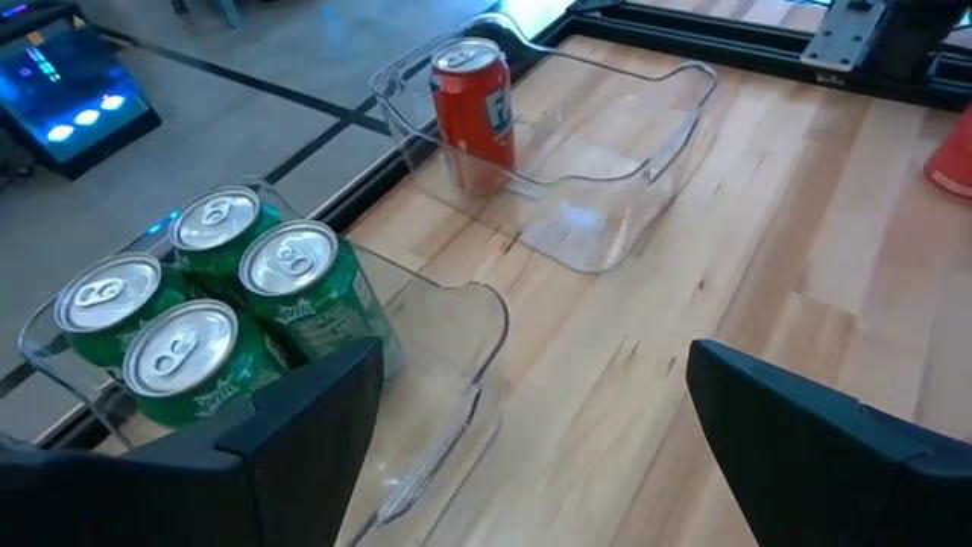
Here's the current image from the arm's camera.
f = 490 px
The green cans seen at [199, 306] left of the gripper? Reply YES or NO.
YES
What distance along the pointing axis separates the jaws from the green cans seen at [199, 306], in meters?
0.133 m
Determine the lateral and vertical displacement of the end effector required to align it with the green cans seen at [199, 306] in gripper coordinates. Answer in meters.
left: 0.160 m; down: 0.044 m
